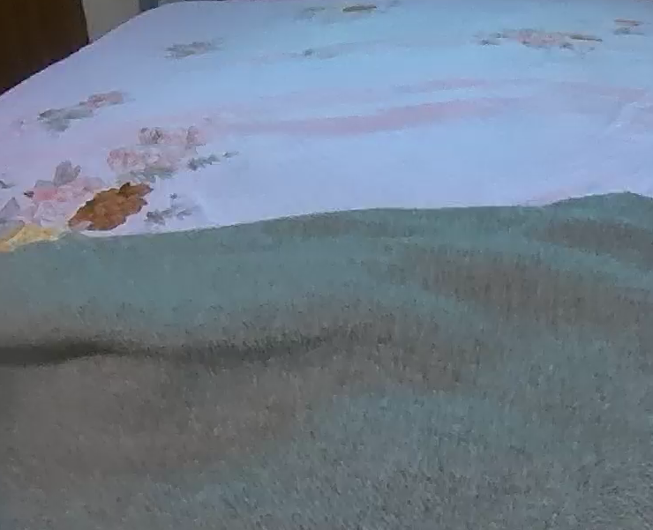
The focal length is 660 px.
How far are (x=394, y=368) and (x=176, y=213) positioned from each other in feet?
0.723

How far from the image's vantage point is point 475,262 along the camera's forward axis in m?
0.243

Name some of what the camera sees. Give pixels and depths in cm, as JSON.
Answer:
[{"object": "grey-green fleecy pants", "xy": [418, 422], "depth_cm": 18.3}, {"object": "pink floral bed sheet", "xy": [418, 87], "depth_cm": 53.1}]

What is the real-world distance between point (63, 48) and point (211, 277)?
1839 mm

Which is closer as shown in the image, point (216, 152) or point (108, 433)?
point (108, 433)

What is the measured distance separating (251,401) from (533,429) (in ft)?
0.280

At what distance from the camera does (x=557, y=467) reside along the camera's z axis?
0.162m

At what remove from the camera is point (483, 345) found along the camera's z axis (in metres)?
0.207

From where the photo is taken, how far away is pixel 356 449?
0.178 m

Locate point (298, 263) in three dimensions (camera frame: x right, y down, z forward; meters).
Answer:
(-0.011, -0.001, 0.262)

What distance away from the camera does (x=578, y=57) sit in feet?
1.935

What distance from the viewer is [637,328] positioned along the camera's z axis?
20.5cm

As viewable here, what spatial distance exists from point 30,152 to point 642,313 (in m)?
0.529

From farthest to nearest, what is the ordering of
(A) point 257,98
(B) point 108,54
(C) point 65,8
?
(C) point 65,8, (B) point 108,54, (A) point 257,98

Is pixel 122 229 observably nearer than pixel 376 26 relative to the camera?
Yes

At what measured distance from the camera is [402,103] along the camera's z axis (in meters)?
0.492

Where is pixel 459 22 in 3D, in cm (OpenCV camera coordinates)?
(15.5, -31.4, 79.0)

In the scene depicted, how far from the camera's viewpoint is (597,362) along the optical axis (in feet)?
0.639
